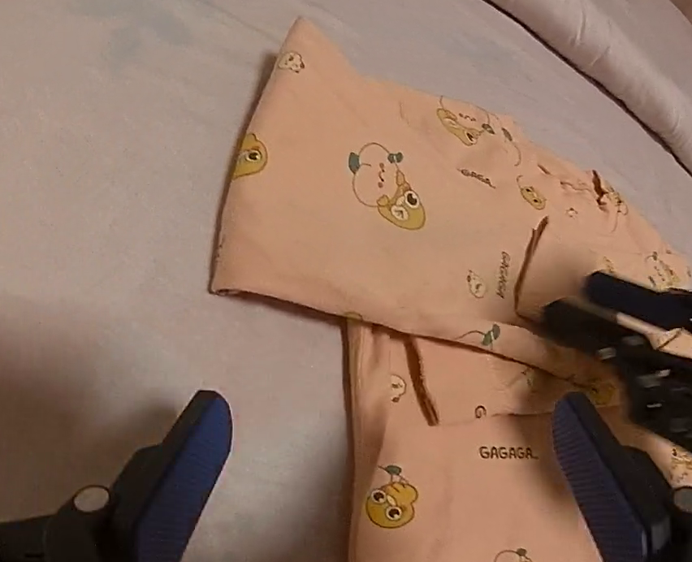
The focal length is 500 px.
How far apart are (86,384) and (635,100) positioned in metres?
0.617

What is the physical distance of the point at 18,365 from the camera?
0.402ft

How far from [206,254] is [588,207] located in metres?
0.276

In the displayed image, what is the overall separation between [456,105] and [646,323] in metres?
0.179

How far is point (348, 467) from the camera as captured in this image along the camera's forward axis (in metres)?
0.161

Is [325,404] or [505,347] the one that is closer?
[325,404]

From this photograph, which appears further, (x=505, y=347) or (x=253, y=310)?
(x=505, y=347)

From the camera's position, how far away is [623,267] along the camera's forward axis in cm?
31.5

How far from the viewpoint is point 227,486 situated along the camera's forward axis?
139 millimetres

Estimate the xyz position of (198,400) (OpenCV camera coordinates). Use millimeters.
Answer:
(-35, 28, 112)

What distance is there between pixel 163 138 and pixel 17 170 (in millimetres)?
60

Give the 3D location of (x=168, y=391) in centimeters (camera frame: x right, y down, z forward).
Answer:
(-5.5, 3.4, 14.4)

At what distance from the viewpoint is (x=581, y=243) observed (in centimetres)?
29.9

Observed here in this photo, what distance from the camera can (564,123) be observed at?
391 mm

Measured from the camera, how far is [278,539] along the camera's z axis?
0.451 ft

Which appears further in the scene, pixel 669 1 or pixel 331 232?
pixel 669 1

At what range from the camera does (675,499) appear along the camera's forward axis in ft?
0.220

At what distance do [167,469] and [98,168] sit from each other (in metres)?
0.120

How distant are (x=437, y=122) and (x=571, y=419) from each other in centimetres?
21.6

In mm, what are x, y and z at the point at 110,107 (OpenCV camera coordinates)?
(-96, -67, 175)

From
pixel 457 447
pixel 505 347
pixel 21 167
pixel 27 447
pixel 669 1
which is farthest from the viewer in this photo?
pixel 669 1

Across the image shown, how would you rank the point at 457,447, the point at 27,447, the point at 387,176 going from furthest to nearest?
1. the point at 387,176
2. the point at 457,447
3. the point at 27,447

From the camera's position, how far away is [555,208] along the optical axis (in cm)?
30.2
